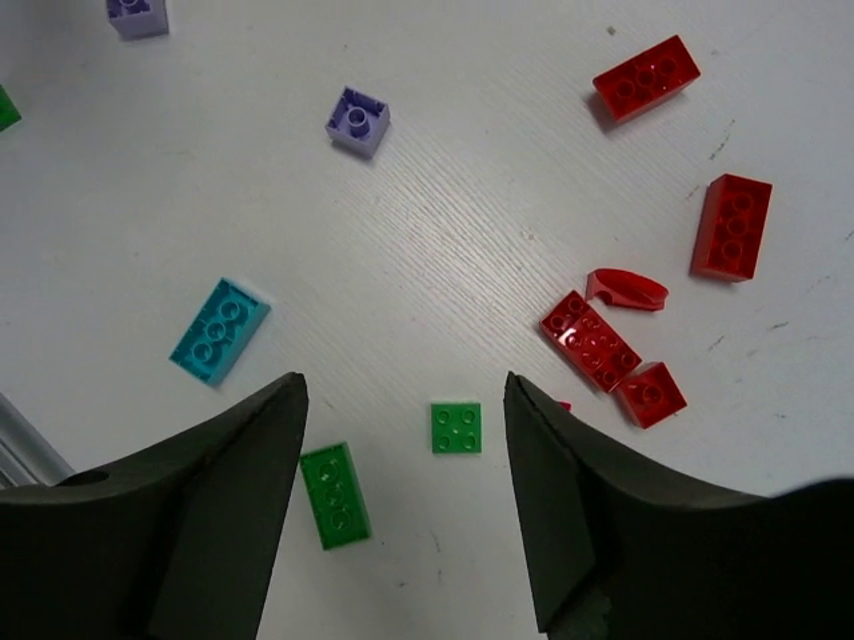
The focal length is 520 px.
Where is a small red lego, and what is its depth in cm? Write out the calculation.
Pixel: (737, 206)
Endpoints: (720, 279), (742, 177)
Span in pixels = sqrt((742 - 720)^2 + (279 - 177)^2) = 104 px
True span ≈ 6.7 cm
Distance = focal length * true span / span in pixels = 520 * 6.7 / 104 = 33.5 cm
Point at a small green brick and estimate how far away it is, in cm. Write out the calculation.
Pixel: (342, 520)
Endpoints: (322, 450), (348, 543)
Span in pixels = sqrt((348 - 322)^2 + (543 - 450)^2) = 97 px
True span ≈ 6.3 cm
Distance = focal length * true span / span in pixels = 520 * 6.3 / 97 = 33.8 cm
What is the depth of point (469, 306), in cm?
35.5
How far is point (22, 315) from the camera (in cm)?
36.3
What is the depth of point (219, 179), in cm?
36.4
